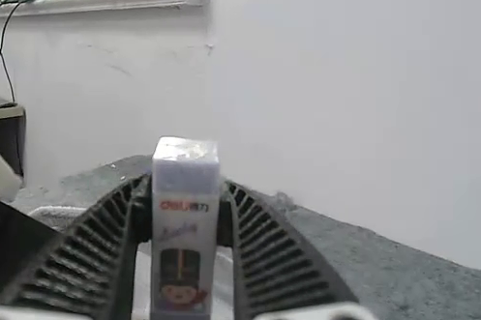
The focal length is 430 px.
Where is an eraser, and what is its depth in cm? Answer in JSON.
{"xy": [183, 222], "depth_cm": 11.6}
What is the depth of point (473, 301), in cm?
36.9
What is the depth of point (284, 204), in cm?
54.4
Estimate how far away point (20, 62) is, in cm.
115.5
